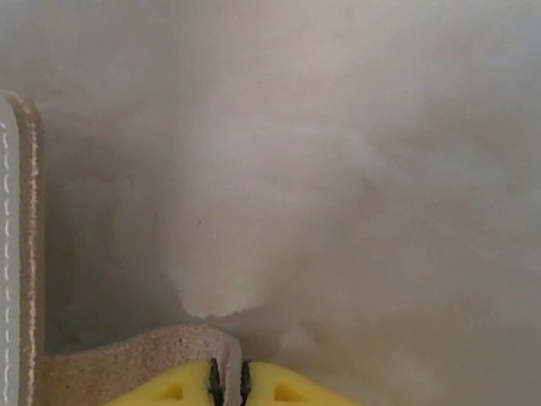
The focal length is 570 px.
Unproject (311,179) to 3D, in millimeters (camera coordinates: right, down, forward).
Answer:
(7, -4, 94)

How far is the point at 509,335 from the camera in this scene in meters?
0.089

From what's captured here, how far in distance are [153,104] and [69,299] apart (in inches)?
1.70

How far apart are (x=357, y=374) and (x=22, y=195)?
62 mm

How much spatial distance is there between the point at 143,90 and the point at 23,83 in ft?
0.089

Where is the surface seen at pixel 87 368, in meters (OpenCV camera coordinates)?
(-0.036, 0.032, 0.110)

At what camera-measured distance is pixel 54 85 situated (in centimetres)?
10.7

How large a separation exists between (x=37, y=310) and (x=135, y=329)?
21 mm

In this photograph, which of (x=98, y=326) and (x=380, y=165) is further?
(x=98, y=326)

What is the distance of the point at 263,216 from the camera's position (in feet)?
0.320

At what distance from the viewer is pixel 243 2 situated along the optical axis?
0.093 m

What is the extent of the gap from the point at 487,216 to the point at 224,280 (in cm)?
4.4

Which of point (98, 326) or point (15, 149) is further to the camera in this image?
point (98, 326)

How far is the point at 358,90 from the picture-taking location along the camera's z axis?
9.0cm

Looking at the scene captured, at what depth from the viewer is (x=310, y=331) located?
0.322 feet

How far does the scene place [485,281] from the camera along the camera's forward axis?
0.088 meters

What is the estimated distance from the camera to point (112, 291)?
109 millimetres

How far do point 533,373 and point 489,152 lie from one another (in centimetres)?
3.4

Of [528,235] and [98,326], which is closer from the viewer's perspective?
[528,235]

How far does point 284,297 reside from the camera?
0.099m

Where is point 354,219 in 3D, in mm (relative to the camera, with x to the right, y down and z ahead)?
(13, 2, 93)
